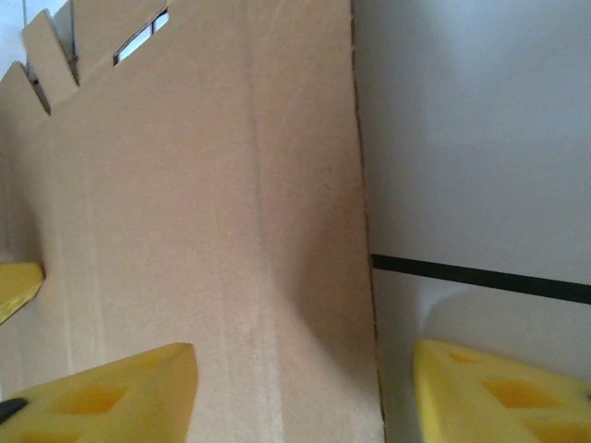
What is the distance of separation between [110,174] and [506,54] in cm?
19.8

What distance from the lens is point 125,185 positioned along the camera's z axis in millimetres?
195

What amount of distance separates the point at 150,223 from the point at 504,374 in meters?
0.159

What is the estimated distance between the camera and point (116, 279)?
0.206 metres

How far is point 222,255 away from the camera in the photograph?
143mm

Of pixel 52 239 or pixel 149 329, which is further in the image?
pixel 52 239

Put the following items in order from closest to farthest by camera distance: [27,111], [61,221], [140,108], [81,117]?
[140,108] < [81,117] < [61,221] < [27,111]

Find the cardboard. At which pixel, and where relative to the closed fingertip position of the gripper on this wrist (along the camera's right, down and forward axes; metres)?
(203,185), offset (-0.040, -0.051, 0.056)

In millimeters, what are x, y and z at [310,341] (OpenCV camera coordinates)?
(5, 37, 116)

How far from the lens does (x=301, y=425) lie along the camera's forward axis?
0.120 metres

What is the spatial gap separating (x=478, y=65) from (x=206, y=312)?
128 mm

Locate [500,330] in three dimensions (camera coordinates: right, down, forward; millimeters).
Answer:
(48, 25, 84)

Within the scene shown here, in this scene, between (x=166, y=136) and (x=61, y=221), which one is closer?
(x=166, y=136)

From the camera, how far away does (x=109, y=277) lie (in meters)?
0.213

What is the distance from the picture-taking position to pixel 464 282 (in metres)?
0.089

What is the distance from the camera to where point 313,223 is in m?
0.112

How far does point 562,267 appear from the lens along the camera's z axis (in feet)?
0.249

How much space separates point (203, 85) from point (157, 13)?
5.2cm
